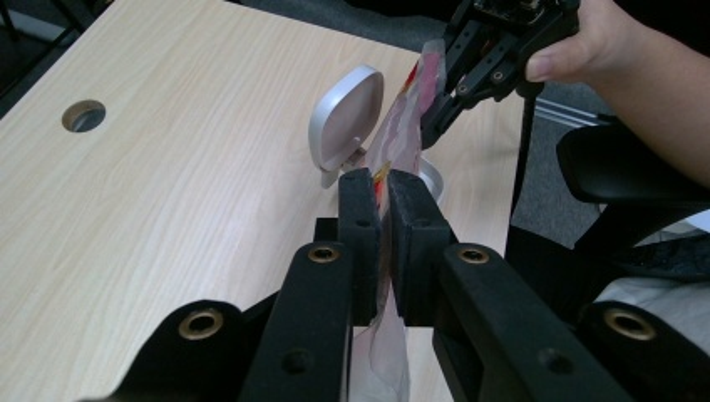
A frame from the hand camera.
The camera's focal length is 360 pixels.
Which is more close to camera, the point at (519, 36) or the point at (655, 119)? the point at (519, 36)
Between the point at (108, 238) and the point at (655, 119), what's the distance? 53.3cm
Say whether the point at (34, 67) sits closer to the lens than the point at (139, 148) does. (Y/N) N
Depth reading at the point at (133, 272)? 35.8cm
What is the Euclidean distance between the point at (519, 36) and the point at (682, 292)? 33.6cm
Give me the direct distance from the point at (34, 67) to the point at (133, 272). 133.9cm
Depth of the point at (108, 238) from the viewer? 37.1cm
